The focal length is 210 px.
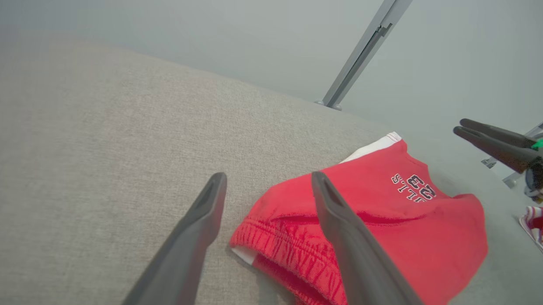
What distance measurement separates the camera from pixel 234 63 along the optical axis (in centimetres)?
57.4

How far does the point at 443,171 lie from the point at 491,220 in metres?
0.100

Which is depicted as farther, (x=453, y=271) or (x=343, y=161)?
(x=343, y=161)

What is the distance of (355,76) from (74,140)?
68.6 cm

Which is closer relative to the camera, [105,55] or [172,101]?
[172,101]

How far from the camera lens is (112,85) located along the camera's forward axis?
21.6 cm

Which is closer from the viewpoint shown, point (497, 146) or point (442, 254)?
point (442, 254)

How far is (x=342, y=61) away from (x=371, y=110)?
0.769 ft

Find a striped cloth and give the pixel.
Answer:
(537, 219)

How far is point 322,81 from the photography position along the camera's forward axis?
0.650 meters

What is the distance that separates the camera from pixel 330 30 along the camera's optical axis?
1.814 ft

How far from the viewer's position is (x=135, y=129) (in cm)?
18.4

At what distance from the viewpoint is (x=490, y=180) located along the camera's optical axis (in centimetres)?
44.6

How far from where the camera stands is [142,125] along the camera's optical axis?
190 millimetres

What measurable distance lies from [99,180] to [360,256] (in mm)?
166

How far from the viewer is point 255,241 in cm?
12.0

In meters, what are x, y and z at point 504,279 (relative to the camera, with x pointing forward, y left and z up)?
(0.223, -0.273, -0.148)

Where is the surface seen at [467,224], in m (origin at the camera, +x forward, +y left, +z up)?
(0.197, -0.193, -0.070)
